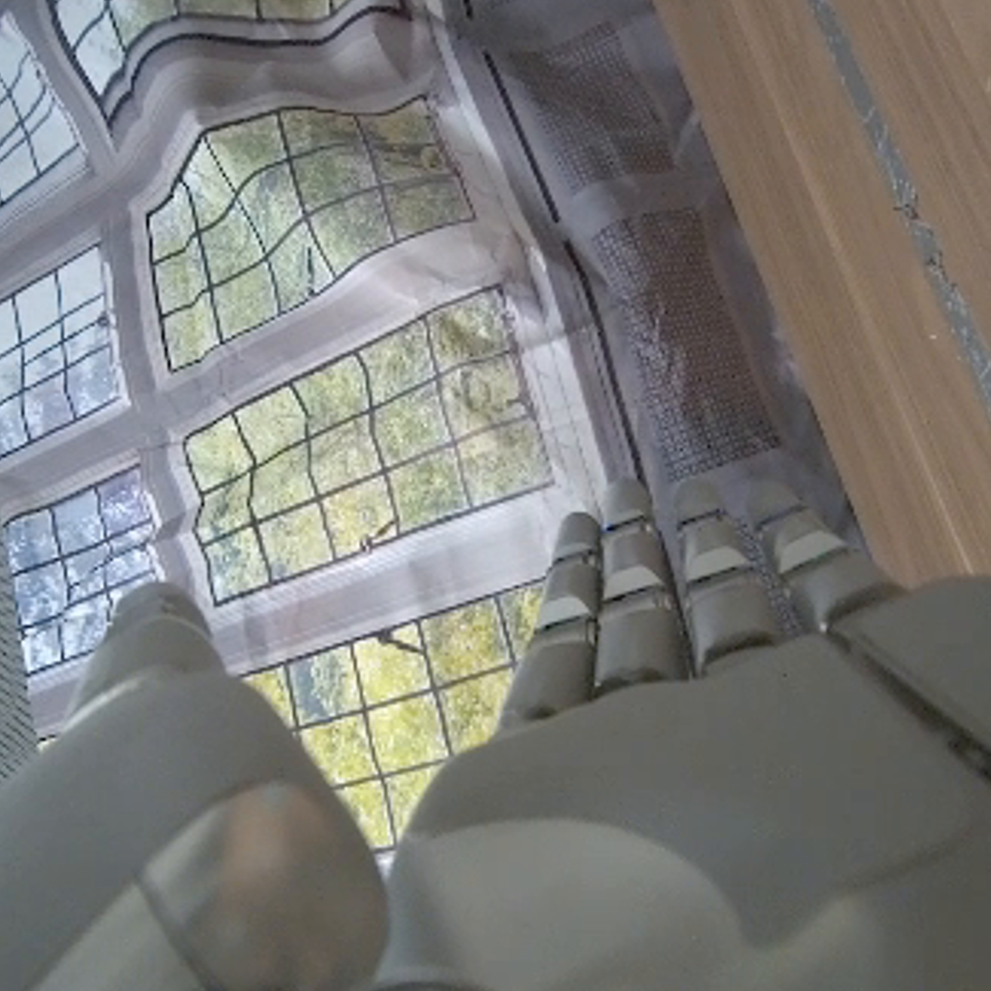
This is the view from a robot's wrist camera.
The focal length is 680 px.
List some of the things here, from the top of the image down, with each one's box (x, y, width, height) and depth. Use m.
grey perforated panel: [506, 24, 168, 168], 0.601 m
grey perforated panel: [595, 210, 183, 272], 0.545 m

